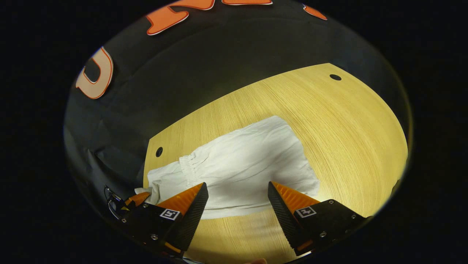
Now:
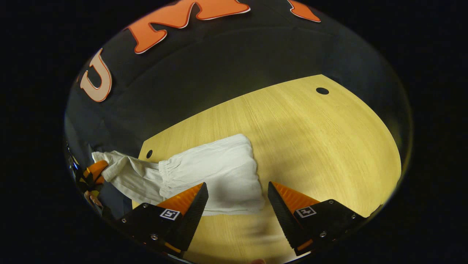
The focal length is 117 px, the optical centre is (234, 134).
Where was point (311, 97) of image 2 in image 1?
[328, 82]
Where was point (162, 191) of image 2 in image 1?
hidden
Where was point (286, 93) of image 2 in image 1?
[304, 78]
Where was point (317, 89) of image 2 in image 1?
[330, 76]
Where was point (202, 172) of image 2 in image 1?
[242, 162]
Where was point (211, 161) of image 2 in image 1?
[252, 148]
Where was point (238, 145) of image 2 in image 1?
[279, 127]
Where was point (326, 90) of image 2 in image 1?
[339, 77]
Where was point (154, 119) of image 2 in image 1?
[163, 111]
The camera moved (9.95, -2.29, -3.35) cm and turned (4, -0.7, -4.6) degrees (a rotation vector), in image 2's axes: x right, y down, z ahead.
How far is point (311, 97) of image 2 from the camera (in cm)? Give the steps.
Match in image 1: (328, 82)
Lens distortion: too large to triangulate
Depth ≈ 34.0 cm
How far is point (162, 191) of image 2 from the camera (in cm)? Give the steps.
Match in image 1: hidden, so can't triangulate
Depth ≈ 29.5 cm
